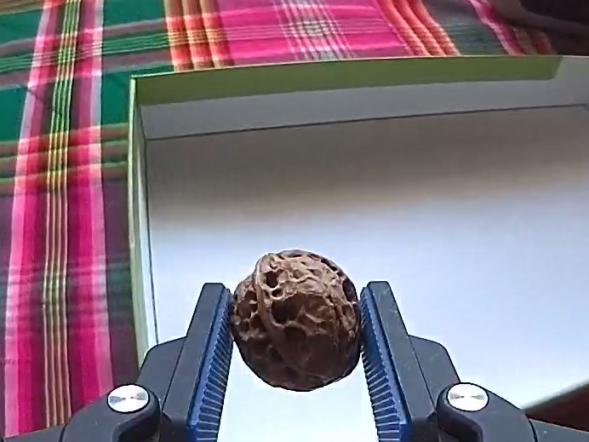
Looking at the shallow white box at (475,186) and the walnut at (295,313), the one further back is the shallow white box.
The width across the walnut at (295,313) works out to 2.7 cm.
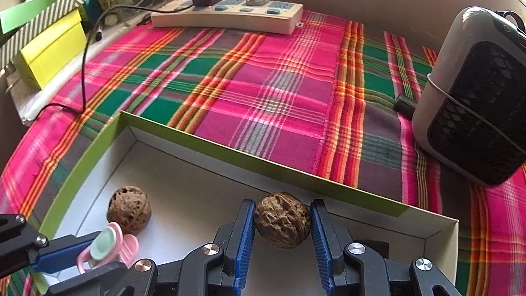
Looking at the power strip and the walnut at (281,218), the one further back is the power strip.
